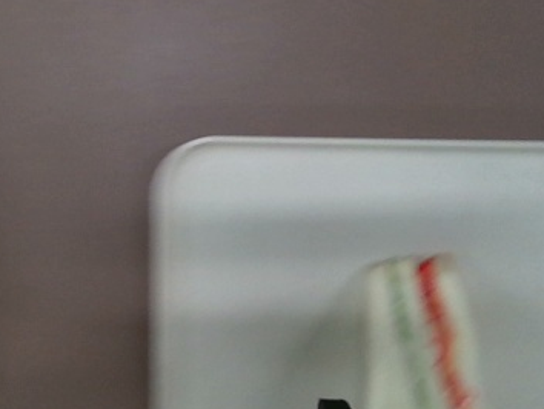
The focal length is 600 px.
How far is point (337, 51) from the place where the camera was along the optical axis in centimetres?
35.8

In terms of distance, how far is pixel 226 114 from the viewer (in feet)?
1.18

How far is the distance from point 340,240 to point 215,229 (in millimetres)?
76

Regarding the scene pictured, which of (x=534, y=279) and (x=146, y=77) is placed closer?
(x=146, y=77)

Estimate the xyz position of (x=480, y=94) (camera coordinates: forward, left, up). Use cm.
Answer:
(36.6, -11.9, 6.4)

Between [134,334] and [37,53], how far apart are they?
0.607 feet

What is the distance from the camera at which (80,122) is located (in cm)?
35.4

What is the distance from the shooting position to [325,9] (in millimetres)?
355

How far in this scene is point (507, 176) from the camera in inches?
14.61

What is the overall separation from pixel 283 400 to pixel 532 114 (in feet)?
0.74

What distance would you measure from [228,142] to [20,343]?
0.614ft

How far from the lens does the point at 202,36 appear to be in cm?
35.2

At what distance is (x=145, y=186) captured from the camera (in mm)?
361

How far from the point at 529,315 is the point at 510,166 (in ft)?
0.30

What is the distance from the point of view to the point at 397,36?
0.36m

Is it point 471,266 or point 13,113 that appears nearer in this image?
point 13,113

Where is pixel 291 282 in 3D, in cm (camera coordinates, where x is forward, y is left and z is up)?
(37.2, -1.1, -4.8)

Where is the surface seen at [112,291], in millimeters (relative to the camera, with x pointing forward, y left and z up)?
(367, 101, -55)

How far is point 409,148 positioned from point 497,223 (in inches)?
2.73

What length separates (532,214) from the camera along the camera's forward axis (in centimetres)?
37.5

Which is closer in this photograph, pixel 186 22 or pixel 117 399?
pixel 186 22
